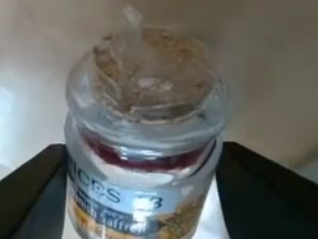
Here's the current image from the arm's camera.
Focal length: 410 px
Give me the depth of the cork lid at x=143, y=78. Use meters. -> The cork lid at x=143, y=78 appears at a camera distance of 0.092 meters.
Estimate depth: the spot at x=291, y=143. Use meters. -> In this image, the depth of the spot at x=291, y=143 is roughly 0.128 meters.
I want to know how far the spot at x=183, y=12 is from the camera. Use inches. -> From the lens, the spot at x=183, y=12 is about 3.8 inches away.
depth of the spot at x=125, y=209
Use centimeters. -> The camera sees the spot at x=125, y=209 at a depth of 9.5 centimeters.
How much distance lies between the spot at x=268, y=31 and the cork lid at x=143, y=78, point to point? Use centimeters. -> The actual distance between the spot at x=268, y=31 and the cork lid at x=143, y=78 is close to 3.3 centimeters.
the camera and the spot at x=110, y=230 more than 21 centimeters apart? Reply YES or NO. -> NO
